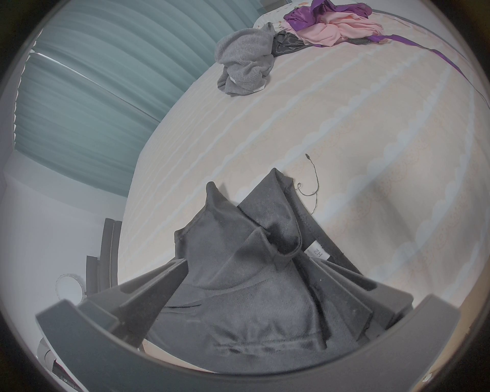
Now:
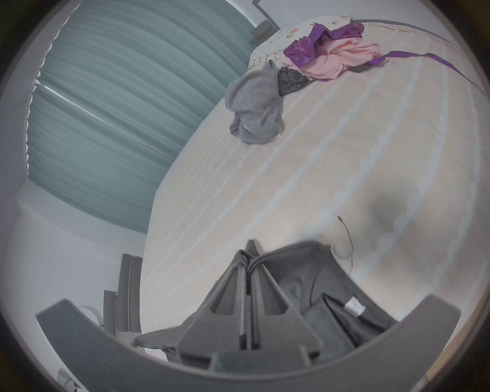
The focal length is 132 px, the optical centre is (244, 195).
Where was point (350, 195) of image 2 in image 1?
[321, 136]
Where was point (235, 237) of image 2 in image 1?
[203, 180]
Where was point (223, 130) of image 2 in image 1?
[211, 87]
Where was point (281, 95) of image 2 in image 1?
[274, 55]
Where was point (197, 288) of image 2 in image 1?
[165, 235]
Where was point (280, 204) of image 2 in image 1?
[250, 145]
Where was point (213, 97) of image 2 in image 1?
[210, 60]
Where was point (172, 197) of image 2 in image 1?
[154, 154]
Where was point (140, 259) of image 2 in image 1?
[122, 223]
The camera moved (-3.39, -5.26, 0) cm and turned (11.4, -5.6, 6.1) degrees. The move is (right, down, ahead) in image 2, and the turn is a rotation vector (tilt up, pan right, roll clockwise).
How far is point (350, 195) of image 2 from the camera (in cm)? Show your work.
Same point in image 1: (321, 136)
Lens distortion: too large to triangulate
Estimated depth ~ 13.9 cm
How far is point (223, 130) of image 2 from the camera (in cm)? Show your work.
Same point in image 1: (211, 87)
Lens distortion: too large to triangulate
Estimated depth ~ 52.2 cm
